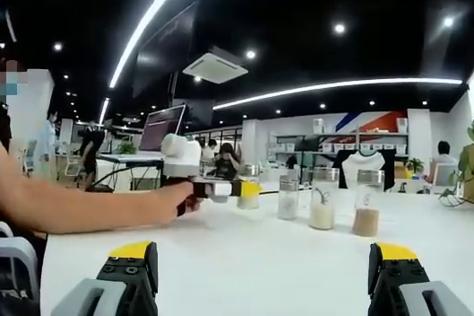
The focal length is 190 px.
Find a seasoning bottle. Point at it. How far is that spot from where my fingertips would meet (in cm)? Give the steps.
Where the fingertips would meet: at (279, 238), depth: about 12.8 cm
Seasoning bottle: at (325, 178), depth: about 34.5 cm
Ahead = object depth - fingertip depth = 34.5 - 12.8 = 21.7 cm
Right of the fingertips: about 10.7 cm
Down from the fingertips: about -2.2 cm
Straight-line distance = sqrt(ahead^2 + right^2 + down^2) = sqrt(21.7^2 + 10.7^2 + (-2.2)^2) = 24.3 cm
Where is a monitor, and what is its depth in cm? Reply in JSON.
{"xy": [162, 122], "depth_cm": 82.2}
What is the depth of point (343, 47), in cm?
264.6
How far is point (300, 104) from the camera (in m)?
5.53
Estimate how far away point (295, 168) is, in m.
5.25
